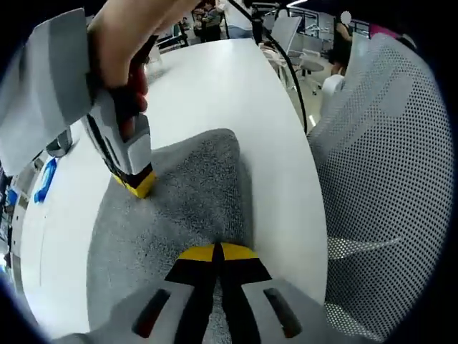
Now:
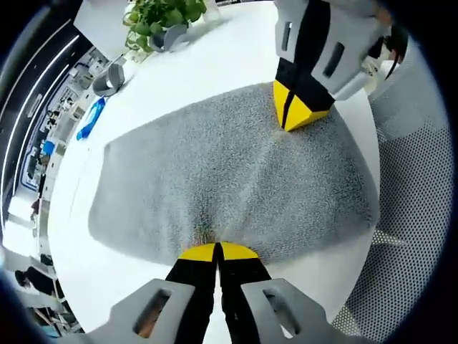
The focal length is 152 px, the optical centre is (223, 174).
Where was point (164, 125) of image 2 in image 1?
[99, 211]
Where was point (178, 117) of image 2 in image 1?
[109, 203]
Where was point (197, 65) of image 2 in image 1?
hidden
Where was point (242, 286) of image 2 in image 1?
on the gripper
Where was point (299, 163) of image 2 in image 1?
hidden
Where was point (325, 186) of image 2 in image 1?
hidden
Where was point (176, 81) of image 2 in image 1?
hidden
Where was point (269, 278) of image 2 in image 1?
on the gripper
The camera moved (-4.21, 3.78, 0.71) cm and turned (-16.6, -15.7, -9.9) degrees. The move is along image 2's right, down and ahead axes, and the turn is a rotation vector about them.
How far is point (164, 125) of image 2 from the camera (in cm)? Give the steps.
In image 1: (99, 211)
Lens distortion: too large to triangulate
Depth by eye ≈ 18.0 cm
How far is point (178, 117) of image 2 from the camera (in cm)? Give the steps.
In image 1: (109, 203)
Lens distortion: too large to triangulate
Depth by eye ≈ 17.7 cm
